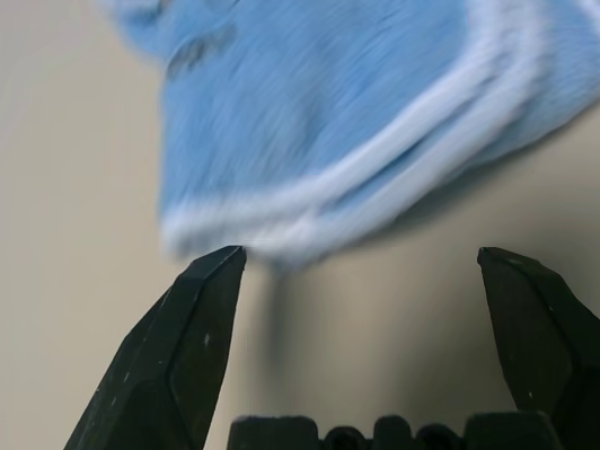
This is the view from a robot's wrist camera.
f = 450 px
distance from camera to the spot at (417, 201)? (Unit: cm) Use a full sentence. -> Judging by eye, the spot at (417, 201) is 13.5 cm from the camera.
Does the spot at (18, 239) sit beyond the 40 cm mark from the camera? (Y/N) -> N
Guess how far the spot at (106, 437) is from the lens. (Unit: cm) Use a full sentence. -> The spot at (106, 437) sits 6.5 cm from the camera.
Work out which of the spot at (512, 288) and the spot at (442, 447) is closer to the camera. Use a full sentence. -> Weighing the spot at (512, 288) against the spot at (442, 447) for camera distance, the nearer is the spot at (442, 447).
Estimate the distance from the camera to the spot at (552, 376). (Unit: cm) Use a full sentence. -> In this image, the depth of the spot at (552, 376) is roughly 8.1 cm.
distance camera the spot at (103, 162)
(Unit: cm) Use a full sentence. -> The distance from the camera to the spot at (103, 162) comes out to 17.9 cm.
